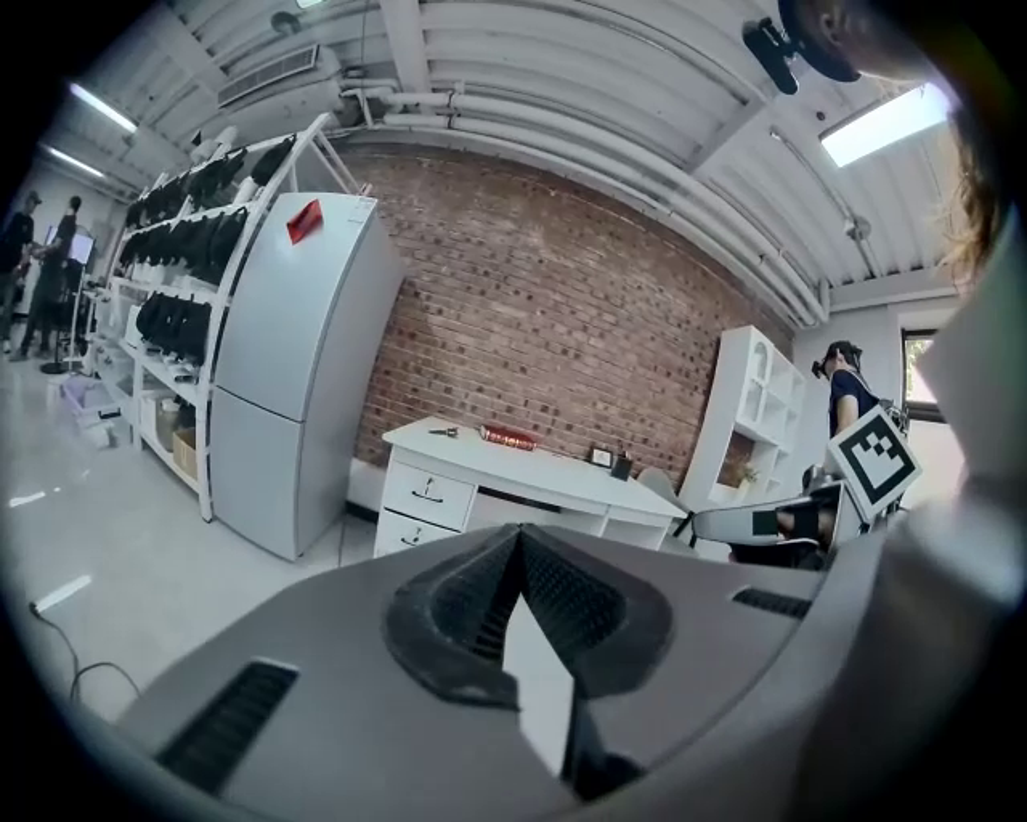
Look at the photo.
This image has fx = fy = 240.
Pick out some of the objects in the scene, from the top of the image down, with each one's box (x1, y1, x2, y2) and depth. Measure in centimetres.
white desk: [375, 417, 682, 557]; 78.1 cm
gray chair: [637, 467, 695, 554]; 140.2 cm

